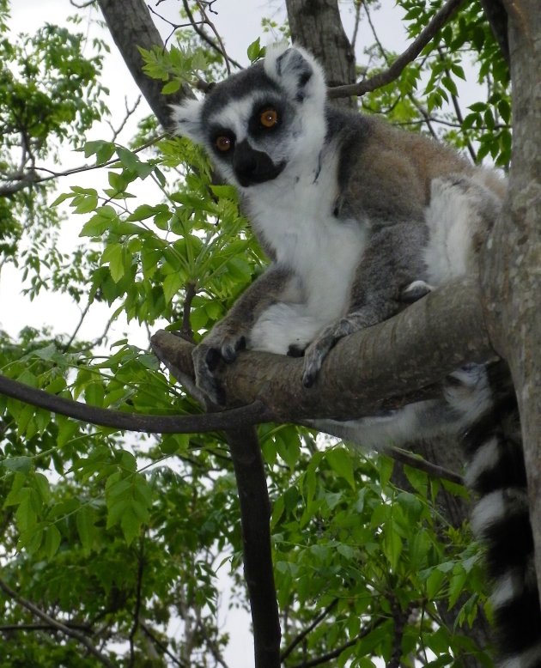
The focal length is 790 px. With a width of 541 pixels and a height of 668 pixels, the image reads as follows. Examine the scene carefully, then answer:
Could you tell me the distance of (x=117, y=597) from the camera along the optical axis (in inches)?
286

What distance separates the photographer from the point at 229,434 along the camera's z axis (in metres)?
2.86

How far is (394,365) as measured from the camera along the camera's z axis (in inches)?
81.5

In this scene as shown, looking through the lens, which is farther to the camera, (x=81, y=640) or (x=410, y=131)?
(x=81, y=640)

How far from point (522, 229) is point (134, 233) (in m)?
1.82

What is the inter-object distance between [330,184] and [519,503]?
167 cm

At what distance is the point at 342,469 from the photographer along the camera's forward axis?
331cm

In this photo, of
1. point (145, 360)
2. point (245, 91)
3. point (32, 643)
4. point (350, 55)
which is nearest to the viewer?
point (145, 360)

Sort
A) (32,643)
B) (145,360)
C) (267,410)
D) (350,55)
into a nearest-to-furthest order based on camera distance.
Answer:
(267,410) < (145,360) < (350,55) < (32,643)

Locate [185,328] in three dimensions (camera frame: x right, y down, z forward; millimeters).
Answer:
(-355, -23, 3291)

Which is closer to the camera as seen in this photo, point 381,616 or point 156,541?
point 381,616

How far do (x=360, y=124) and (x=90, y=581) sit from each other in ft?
15.8

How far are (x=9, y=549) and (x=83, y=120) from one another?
17.9ft

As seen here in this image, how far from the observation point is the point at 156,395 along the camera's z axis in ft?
10.9

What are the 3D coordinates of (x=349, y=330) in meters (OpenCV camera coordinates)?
(0.29, -0.01, 2.90)

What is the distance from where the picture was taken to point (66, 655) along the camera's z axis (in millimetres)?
5867

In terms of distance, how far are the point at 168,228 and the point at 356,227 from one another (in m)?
0.82

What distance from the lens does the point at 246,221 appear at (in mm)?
3453

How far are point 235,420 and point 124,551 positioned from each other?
4304 mm

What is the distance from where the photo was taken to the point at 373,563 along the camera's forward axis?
394 centimetres

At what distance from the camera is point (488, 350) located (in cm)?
185

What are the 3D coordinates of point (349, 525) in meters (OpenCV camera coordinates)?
(0.35, 0.85, 3.52)
